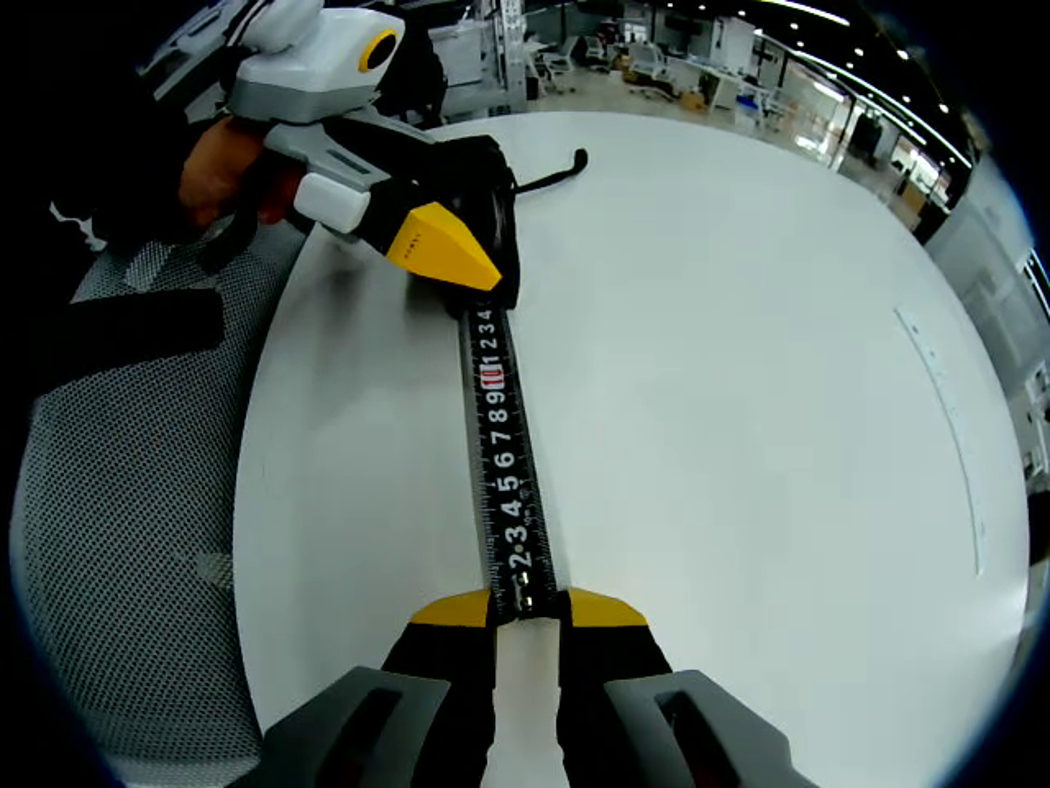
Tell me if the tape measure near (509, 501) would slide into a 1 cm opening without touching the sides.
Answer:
No.
